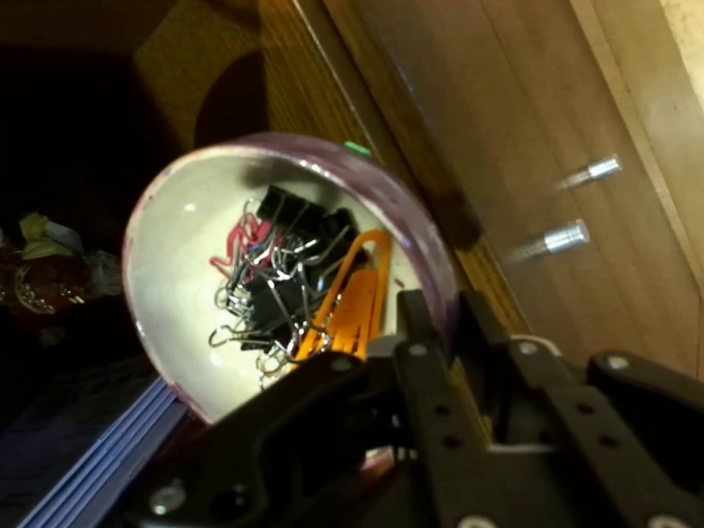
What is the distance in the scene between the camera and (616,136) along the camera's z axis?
0.432 m

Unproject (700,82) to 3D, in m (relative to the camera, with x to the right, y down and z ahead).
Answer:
(0.657, -0.343, 1.026)

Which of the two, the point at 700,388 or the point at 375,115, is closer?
the point at 700,388

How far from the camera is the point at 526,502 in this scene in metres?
0.084

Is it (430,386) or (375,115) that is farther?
(375,115)

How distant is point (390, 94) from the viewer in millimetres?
200

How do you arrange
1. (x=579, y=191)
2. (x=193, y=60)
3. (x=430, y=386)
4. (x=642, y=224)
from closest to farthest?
(x=430, y=386) → (x=193, y=60) → (x=579, y=191) → (x=642, y=224)

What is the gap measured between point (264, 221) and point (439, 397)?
0.326ft

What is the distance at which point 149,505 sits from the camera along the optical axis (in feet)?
0.263

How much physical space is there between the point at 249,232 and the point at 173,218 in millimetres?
25

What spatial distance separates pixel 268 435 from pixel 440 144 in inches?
5.37

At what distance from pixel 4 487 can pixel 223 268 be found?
20.7cm

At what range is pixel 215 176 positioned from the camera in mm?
170

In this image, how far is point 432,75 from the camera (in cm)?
21.2

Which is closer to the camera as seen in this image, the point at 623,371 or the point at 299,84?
the point at 623,371

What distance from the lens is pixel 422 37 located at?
0.217m

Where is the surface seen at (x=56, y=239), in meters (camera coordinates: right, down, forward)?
(-0.183, -0.015, 0.331)

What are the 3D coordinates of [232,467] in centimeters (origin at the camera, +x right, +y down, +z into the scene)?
(-2.0, 3.4, 8.9)

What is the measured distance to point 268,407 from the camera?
4.12 inches

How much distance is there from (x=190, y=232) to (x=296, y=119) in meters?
0.063

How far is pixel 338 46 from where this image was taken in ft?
0.654

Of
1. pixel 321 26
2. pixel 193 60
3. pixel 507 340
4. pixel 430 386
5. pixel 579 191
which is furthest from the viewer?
pixel 579 191

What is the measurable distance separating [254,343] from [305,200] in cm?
5.6
